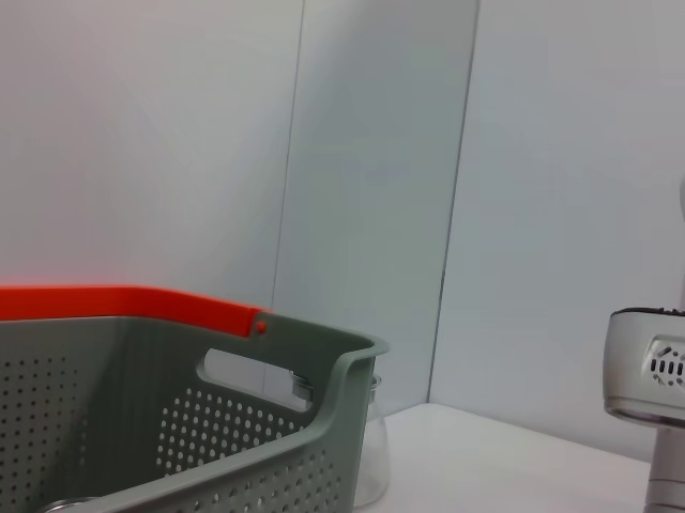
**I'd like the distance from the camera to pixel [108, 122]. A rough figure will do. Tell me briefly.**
Pixel [108, 122] sits about 50 centimetres away.

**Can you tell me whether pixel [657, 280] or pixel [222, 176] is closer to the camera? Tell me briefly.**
That would be pixel [222, 176].

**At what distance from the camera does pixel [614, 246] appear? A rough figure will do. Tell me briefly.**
Estimated at 86 centimetres.

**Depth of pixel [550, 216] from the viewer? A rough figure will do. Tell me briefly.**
Looks like 90 centimetres.

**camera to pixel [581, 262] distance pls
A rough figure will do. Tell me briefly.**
It's about 88 centimetres away.

